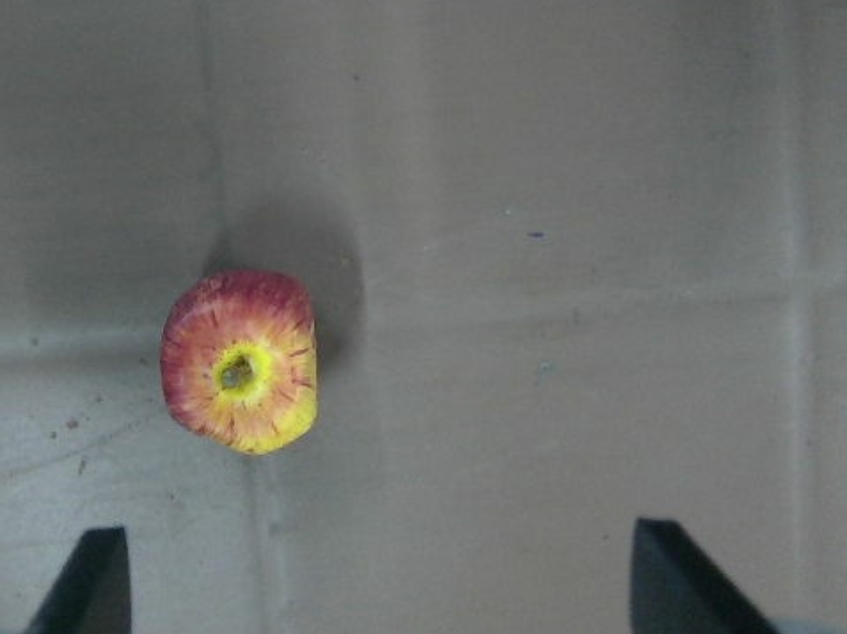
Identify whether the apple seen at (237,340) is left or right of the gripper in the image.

Left.

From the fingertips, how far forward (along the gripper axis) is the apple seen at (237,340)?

Roughly 13.7 centimeters.

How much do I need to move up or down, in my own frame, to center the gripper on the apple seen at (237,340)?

Up: 1.1 centimeters.

